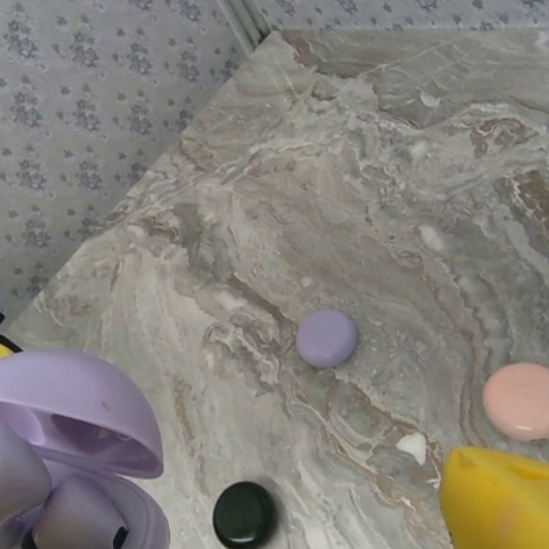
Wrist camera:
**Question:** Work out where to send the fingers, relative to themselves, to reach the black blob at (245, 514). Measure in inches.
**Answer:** Right by 1.2 inches, down by 9.7 inches, forward by 8.0 inches.

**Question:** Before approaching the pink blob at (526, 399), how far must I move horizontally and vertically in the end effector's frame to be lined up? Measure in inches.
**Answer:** Right by 7.9 inches, down by 5.4 inches.

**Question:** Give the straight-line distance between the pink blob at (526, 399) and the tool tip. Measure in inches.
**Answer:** 12.2 inches.

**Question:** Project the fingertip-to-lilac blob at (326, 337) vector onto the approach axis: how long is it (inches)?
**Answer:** 11.7 inches.

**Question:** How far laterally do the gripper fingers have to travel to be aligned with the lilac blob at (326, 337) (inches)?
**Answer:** Right by 3.9 inches.

